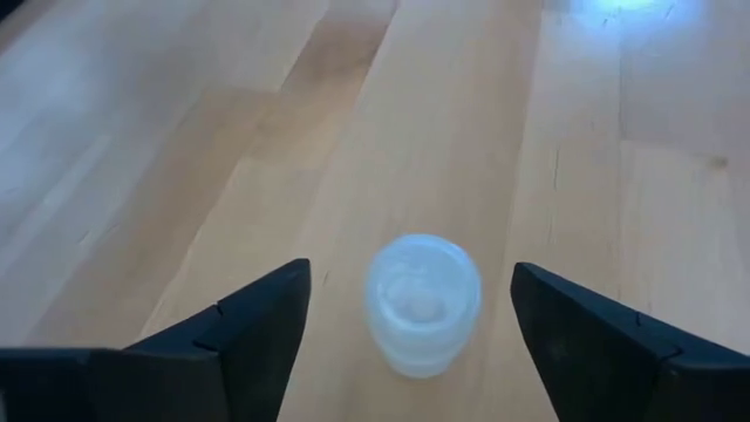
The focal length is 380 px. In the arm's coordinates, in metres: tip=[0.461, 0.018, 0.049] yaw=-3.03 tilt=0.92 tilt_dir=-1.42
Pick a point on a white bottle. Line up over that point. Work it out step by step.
White bottle: at (423, 293)
Where the gripper would land: (413, 280)
Offset right in the picture ≈ 0.002 m
Offset up in the picture ≈ -0.006 m
Picture right, in the arm's axes = (cos(yaw), sin(yaw)) = (cos(-3.03), sin(-3.03)) = (-0.994, -0.111)
Picture up, in the arm's axes = (-sin(yaw), cos(yaw)) = (0.111, -0.994)
Move = offset right × picture right + offset up × picture up = 0.002 × (-0.994, -0.111) + (-0.006) × (0.111, -0.994) = (-0.003, 0.006) m
Target = tip + move = (0.461, 0.018) + (-0.003, 0.006) = (0.458, 0.024) m
Length of the move = √((-0.003)² + 0.006²) = 0.007 m
Lined up already (within 0.02 m)? 0.007 < 0.02, so yes
